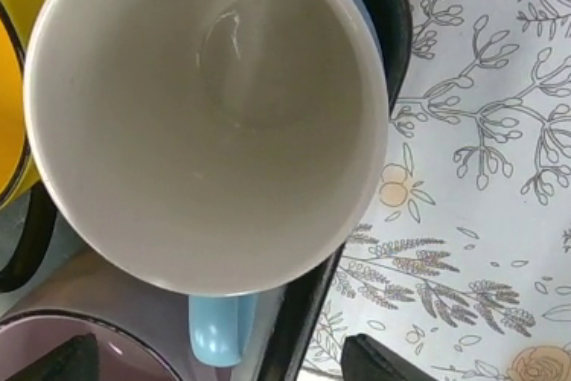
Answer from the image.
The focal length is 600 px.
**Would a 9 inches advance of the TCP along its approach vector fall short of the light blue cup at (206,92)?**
no

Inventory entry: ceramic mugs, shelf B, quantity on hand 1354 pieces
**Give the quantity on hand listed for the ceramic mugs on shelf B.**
1354 pieces

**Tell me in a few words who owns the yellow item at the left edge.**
Can't tell from the photo.

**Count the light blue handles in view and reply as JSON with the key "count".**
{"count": 1}

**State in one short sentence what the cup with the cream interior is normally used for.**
It is normally used for holding drinks such as coffee or tea.

